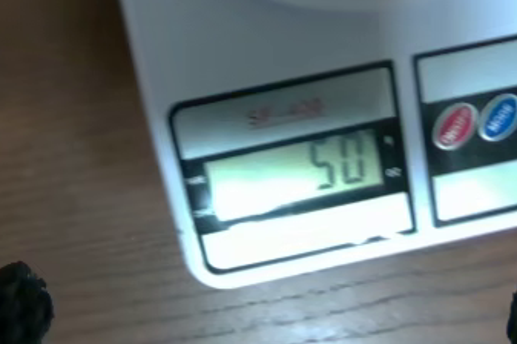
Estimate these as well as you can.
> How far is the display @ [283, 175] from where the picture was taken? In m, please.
That's 0.153 m.
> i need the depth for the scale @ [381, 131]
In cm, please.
15.3 cm from the camera.
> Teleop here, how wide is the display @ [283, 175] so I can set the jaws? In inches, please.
It measures about 0.7 in.
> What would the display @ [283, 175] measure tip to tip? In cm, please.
Approximately 5.3 cm.
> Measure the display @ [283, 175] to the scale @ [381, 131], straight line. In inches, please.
My estimate is 1.3 in.
